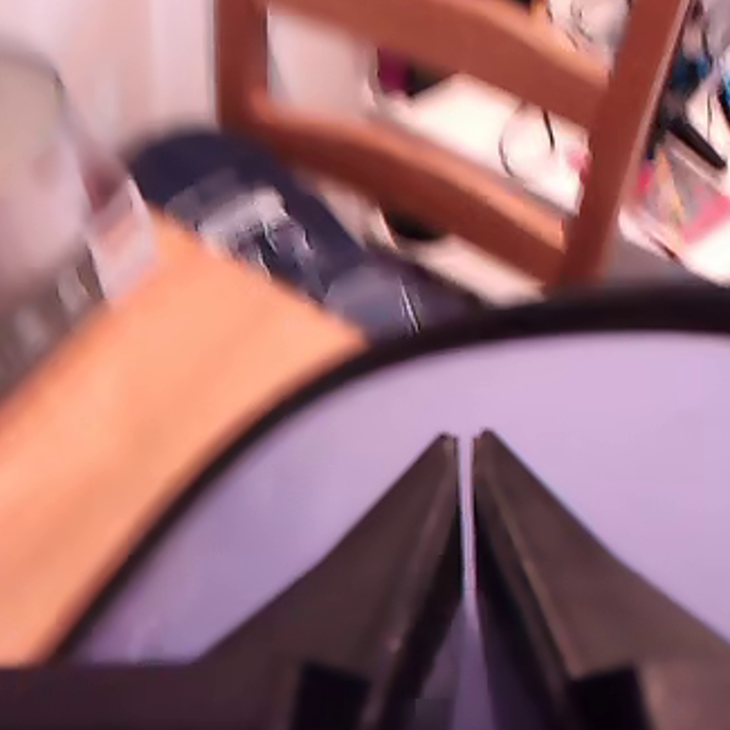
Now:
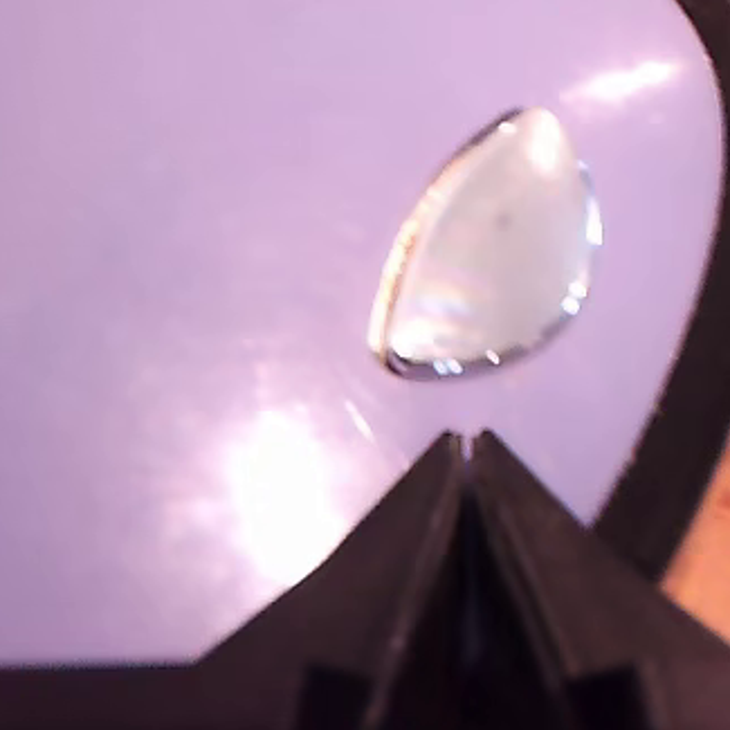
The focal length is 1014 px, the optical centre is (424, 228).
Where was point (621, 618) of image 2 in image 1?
on the gripper
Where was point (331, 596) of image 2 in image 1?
on the gripper
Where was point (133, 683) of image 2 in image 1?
on the gripper
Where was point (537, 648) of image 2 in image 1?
on the gripper
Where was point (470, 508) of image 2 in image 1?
on the gripper
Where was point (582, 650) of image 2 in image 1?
on the gripper
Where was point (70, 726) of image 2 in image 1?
on the gripper
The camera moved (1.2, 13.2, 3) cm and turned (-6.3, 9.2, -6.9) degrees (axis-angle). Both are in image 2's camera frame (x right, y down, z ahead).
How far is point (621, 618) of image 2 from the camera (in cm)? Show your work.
Match in image 1: it moves with the camera, so can't triangulate
Depth ≈ 8.5 cm
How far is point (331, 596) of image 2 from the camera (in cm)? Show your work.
Match in image 1: it moves with the camera, so can't triangulate
Depth ≈ 9.0 cm
